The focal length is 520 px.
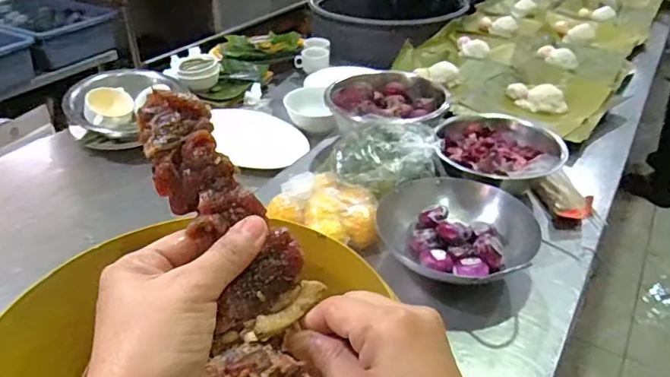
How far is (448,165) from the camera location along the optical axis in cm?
100.7

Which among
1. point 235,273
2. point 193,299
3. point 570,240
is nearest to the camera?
point 193,299

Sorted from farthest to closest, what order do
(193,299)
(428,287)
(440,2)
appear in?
(440,2), (428,287), (193,299)

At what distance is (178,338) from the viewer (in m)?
0.230

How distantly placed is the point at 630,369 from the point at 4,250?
1.854m

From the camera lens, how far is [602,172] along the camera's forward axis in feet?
3.801

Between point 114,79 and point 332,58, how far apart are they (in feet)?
2.544

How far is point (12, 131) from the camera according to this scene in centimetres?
235.8

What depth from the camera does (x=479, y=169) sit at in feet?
3.180

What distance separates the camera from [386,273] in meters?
0.861

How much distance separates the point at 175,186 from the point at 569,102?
127.9 centimetres

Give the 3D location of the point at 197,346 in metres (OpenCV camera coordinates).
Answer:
(-0.063, 0.072, 0.238)

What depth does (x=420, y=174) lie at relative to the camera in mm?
955

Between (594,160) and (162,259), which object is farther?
(594,160)

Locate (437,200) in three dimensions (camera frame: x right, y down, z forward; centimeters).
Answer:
(17.8, 2.1, 90.7)

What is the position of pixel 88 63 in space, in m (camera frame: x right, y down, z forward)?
(-1.230, -0.623, 2.596)

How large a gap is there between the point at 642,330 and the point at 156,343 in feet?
6.747

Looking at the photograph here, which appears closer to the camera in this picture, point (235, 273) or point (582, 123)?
point (235, 273)

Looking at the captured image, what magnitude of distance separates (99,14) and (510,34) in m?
1.972

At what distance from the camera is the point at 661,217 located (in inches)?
88.65

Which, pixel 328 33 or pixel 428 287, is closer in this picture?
pixel 428 287

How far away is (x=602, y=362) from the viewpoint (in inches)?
69.78

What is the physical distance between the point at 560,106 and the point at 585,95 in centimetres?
11.7
